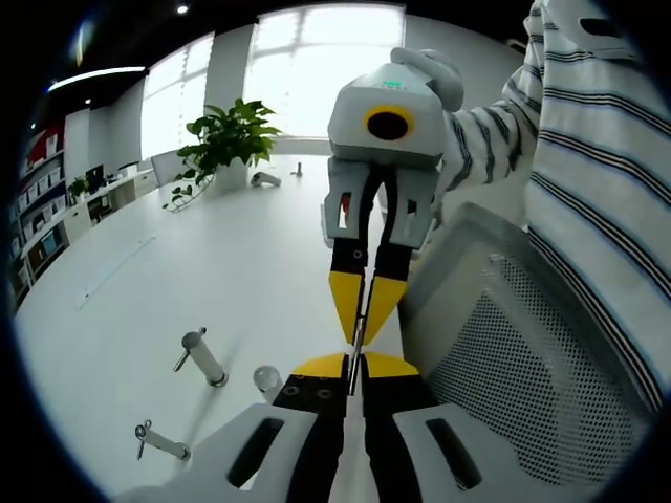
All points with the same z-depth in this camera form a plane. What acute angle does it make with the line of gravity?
31°

